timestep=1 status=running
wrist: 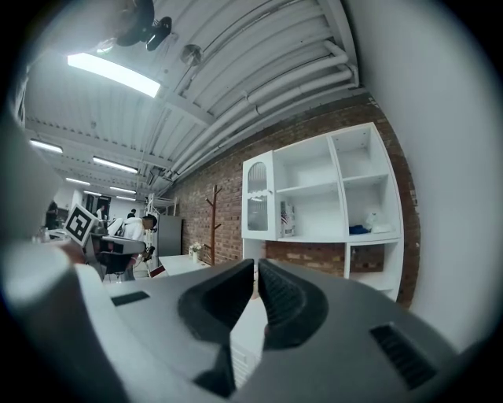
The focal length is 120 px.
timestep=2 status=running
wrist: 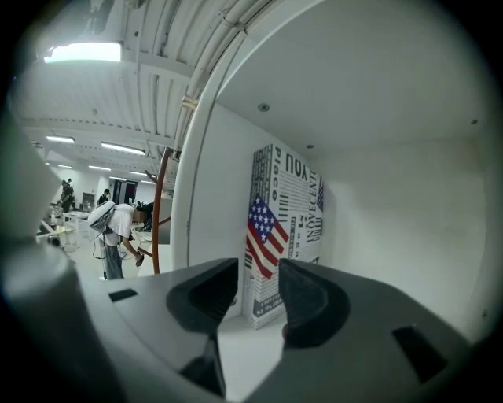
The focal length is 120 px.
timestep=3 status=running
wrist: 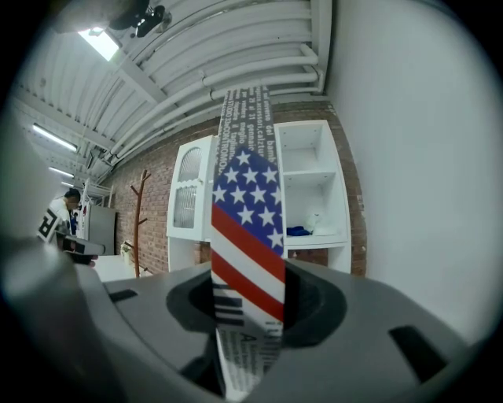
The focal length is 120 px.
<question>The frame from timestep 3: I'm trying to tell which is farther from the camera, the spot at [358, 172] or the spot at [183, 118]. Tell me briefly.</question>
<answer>I think the spot at [183, 118].</answer>
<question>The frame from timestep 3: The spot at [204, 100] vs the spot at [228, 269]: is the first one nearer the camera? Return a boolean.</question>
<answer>false</answer>
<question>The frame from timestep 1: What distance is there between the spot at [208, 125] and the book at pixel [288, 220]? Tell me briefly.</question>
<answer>The distance is about 167.4 cm.</answer>
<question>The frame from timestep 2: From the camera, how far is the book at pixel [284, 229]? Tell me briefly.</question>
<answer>Close to 14.7 cm.</answer>
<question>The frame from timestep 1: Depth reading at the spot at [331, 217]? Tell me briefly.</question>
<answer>The camera is 74.6 cm from the spot at [331, 217].</answer>
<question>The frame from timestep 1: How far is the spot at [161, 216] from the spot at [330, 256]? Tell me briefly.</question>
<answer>Best guess: 280.1 cm.</answer>
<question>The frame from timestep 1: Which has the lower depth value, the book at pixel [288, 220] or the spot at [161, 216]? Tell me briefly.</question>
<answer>It's the book at pixel [288, 220].</answer>
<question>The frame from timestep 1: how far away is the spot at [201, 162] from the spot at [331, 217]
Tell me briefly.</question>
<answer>Around 241.2 cm, point to point.</answer>
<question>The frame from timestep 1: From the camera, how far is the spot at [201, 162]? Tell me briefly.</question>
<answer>Roughly 227.9 cm from the viewpoint.</answer>
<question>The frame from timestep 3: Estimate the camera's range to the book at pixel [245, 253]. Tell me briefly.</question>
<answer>6.4 cm, roughly.</answer>
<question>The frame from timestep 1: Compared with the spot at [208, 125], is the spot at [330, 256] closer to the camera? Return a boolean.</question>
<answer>true</answer>
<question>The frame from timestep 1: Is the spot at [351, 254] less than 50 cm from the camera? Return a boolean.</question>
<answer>false</answer>
